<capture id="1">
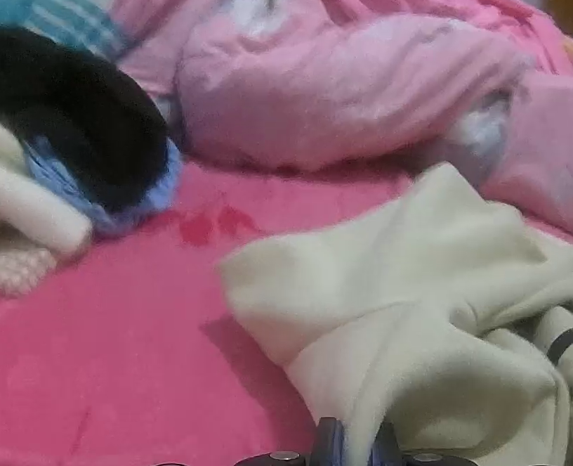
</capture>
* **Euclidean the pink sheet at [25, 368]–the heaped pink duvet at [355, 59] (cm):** 52.9
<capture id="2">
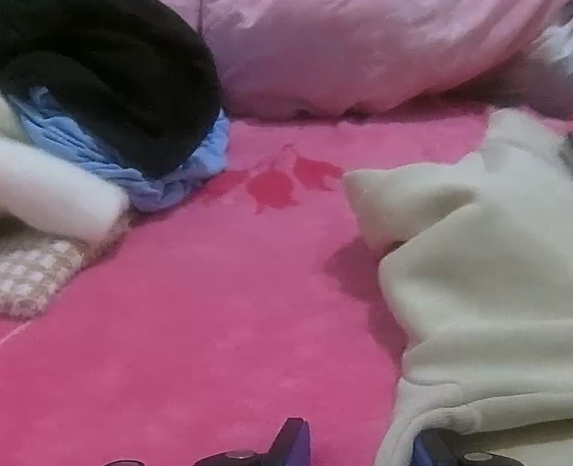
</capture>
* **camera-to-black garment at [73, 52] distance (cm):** 31.6
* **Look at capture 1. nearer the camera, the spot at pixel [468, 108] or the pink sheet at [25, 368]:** pink sheet at [25, 368]
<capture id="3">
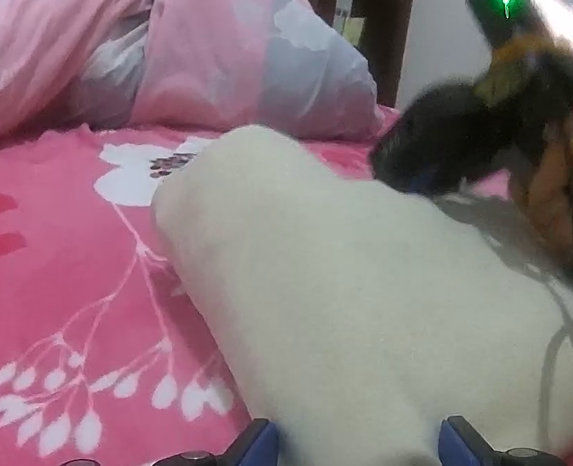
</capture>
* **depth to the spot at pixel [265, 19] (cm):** 67.8
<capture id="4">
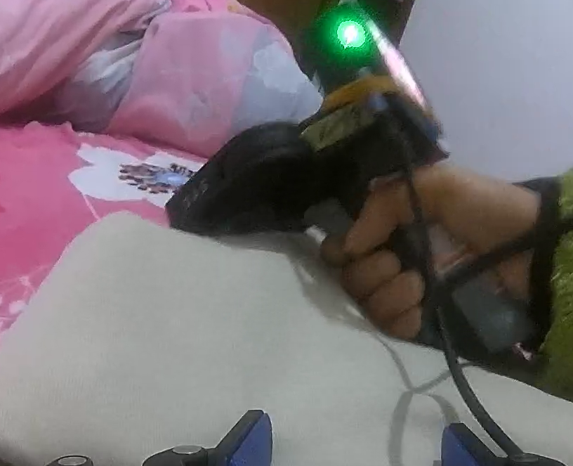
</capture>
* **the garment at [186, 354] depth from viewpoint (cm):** 16.4
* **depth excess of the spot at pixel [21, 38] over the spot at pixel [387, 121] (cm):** 39.8
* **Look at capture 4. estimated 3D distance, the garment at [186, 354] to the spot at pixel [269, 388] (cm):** 2.8
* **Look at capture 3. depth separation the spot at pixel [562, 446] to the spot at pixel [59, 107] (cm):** 50.4
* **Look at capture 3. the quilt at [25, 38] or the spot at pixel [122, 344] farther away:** quilt at [25, 38]
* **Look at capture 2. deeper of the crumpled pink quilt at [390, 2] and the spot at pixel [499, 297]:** crumpled pink quilt at [390, 2]
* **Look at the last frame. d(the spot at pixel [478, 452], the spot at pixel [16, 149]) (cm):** 59.8
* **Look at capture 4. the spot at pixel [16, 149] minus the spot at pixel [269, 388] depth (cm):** 39.2
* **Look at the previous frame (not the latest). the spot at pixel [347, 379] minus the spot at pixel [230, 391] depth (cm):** -6.1
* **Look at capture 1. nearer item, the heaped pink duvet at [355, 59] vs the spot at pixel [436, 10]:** heaped pink duvet at [355, 59]
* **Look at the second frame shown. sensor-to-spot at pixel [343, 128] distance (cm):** 52.3
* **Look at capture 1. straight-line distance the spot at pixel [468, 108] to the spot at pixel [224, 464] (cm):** 61.0
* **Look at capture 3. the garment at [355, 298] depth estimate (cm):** 17.5
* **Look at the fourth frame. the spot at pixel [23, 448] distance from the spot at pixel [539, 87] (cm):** 185.4
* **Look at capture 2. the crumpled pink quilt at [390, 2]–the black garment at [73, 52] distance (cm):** 32.0
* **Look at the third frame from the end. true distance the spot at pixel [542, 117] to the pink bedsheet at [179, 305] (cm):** 52.6
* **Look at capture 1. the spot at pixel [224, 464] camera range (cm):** 25.9
